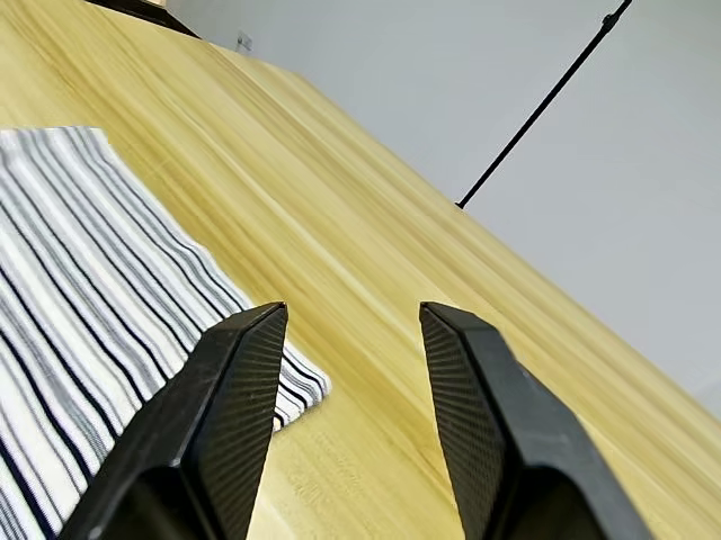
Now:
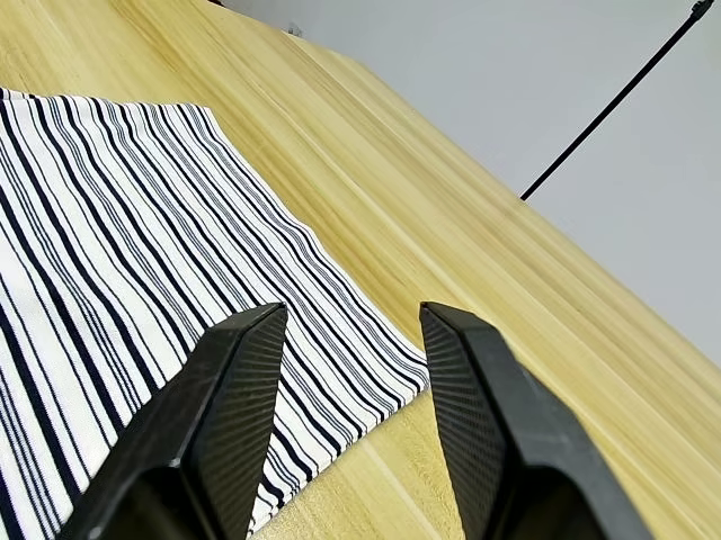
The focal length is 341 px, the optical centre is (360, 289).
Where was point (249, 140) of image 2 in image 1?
[150, 158]
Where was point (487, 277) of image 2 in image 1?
[406, 284]
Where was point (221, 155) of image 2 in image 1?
[109, 177]
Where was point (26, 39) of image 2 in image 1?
out of view
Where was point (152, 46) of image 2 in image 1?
[50, 66]
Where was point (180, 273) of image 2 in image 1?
[39, 307]
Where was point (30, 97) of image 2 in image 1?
out of view
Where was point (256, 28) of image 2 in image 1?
[179, 40]
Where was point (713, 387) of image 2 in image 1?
[635, 373]
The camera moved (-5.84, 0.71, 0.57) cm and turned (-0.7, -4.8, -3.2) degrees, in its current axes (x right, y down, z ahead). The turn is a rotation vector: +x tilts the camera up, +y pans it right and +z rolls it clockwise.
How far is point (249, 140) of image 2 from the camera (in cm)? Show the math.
Same point in image 1: (150, 158)
Lens distortion: small
Without the rotation = (150, 158) rotated by (0.7, 4.8, 3.2) degrees = (194, 149)
Parallax in x = 194 - 249 = -55 px
Pixels from centre = 194 - 360 = -166 px
Depth = (focal length * move right - pixels from centre * move ahead) / parallax = (341 * (-5.84) - (-166) * 0.57) / (-55) = (-1991.44 - (-94.62)) / (-55) = -1896.82 / (-55) = 34.5 cm
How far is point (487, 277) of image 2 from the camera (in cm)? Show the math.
Same point in image 1: (406, 284)
Lens distortion: small
Without the rotation = (406, 284) rotated by (0.7, 4.8, 3.2) degrees = (436, 283)
Parallax in x = 436 - 487 = -51 px
Pixels from centre = 436 - 360 = 76 px
Depth = (focal length * move right - pixels from centre * move ahead) / parallax = (341 * (-5.84) - 76 * 0.57) / (-51) = (-1991.44 - 43.32) / (-51) = -2034.76 / (-51) = 39.9 cm
